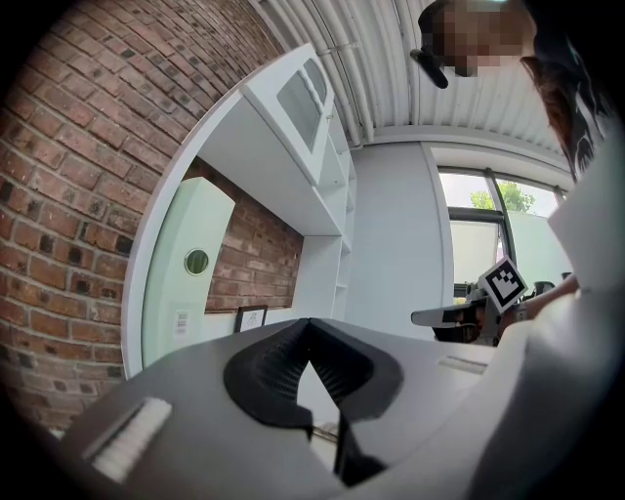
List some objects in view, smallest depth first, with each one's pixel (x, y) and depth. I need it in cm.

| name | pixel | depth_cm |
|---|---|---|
| white shelf cabinet | [281, 139] | 26.7 |
| black picture frame | [241, 311] | 44.3 |

